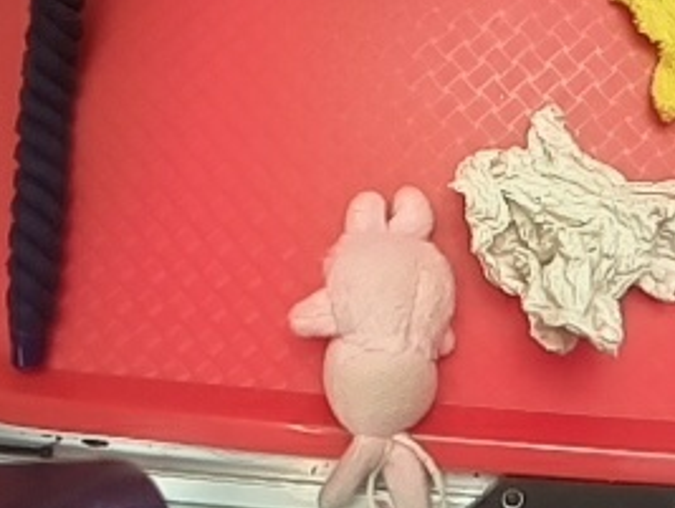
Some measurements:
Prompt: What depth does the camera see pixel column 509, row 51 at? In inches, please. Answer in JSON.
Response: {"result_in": 11.4}

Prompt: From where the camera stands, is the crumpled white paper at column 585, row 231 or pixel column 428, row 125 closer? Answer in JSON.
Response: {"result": "crumpled white paper at column 585, row 231"}

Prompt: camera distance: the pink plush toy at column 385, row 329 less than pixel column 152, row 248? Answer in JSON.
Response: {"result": true}

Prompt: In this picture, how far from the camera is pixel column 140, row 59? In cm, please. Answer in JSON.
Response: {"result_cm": 31.8}

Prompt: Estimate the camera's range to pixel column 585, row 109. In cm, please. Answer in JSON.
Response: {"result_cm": 28.4}

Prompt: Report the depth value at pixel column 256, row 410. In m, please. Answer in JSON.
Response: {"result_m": 0.292}

